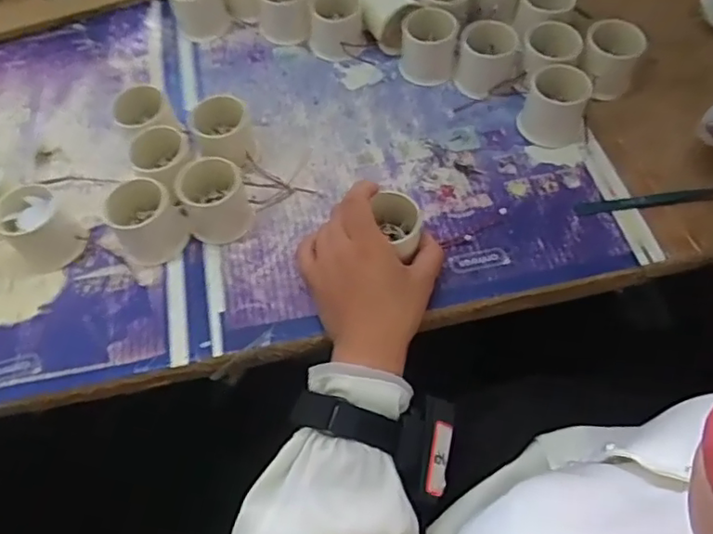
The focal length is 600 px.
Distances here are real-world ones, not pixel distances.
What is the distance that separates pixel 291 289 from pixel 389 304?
8.8 cm

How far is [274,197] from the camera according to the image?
53.3 cm

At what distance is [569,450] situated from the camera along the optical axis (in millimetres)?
418

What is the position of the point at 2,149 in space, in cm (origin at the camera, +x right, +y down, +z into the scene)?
(-34.1, -11.4, 58.4)

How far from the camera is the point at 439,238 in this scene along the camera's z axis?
1.654 ft

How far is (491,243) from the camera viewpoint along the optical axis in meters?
0.499

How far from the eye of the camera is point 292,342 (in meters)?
0.465

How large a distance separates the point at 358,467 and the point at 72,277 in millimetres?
293

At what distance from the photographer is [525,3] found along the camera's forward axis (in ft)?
1.932

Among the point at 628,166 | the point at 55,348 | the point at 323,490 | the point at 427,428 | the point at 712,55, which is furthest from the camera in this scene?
the point at 712,55

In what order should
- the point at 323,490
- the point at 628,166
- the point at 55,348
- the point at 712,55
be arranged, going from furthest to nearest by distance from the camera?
the point at 712,55, the point at 628,166, the point at 55,348, the point at 323,490

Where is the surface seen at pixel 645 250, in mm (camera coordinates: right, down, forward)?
(235, -14, 488)

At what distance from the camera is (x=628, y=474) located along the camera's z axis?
1.018 feet

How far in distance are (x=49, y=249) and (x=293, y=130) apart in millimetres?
239

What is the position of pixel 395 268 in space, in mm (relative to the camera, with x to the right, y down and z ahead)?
(28, 1, 446)

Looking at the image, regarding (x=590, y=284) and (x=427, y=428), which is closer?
(x=427, y=428)

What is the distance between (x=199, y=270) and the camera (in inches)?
19.86

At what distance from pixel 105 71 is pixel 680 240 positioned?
0.571 meters

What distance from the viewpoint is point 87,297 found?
1.615ft

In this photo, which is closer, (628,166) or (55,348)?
(55,348)

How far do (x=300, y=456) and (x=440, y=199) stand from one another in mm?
252

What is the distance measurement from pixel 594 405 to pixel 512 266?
12.4 cm

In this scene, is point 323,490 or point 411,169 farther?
point 411,169
